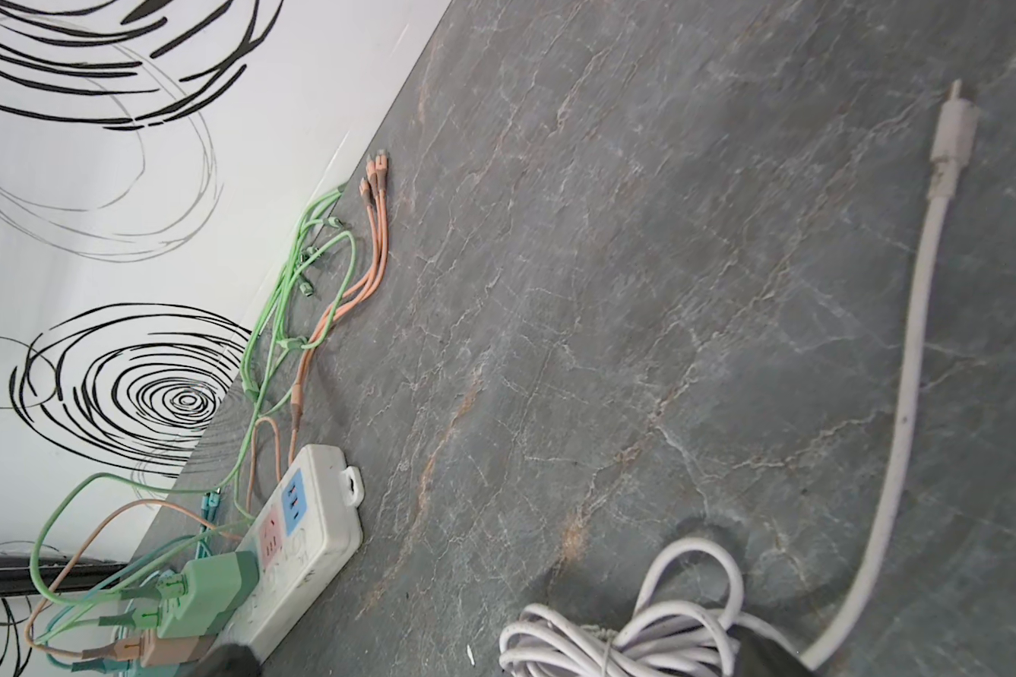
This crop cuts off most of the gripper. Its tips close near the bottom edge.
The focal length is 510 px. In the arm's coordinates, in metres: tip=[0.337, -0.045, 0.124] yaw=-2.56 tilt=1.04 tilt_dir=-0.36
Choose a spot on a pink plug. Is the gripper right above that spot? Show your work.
Pink plug: pixel (169, 650)
Going straight down, the gripper lands at: (717, 622)
Error right in the image ≈ -0.423 m
Error up in the image ≈ -0.054 m
Image right, in the arm's axes = (cos(yaw), sin(yaw)) = (cos(-2.56), sin(-2.56)) = (-0.836, -0.549)
Image up, in the arm's axes = (-sin(yaw), cos(yaw)) = (0.549, -0.836)
Move = error right × image right + error up × image up = -0.423 × (-0.836, -0.549) + (-0.054) × (0.549, -0.836) = (0.324, 0.277) m
New position = tip + move = (0.337, -0.045) + (0.324, 0.277) = (0.661, 0.232) m
Length of the move = √(0.324² + 0.277²) = 0.426 m
Lined up (within 0.02 m)? 0.426 ≥ 0.02, so no
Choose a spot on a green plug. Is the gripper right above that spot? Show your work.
Green plug: pixel (211, 592)
Going straight down, the gripper lands at: (717, 622)
Error right in the image ≈ -0.341 m
Error up in the image ≈ -0.009 m (as if seen from straight overhead; perspective puts the point's pixel above the landing spot)
Image right, in the arm's axes = (cos(yaw), sin(yaw)) = (cos(-2.56), sin(-2.56)) = (-0.836, -0.549)
Image up, in the arm's axes = (-sin(yaw), cos(yaw)) = (0.549, -0.836)
Move = error right × image right + error up × image up = -0.341 × (-0.836, -0.549) + (-0.009) × (0.549, -0.836) = (0.280, 0.195) m
New position = tip + move = (0.337, -0.045) + (0.280, 0.195) = (0.617, 0.150) m
Length of the move = √(0.280² + 0.195²) = 0.341 m
Lined up (within 0.02 m)? 0.341 ≥ 0.02, so no
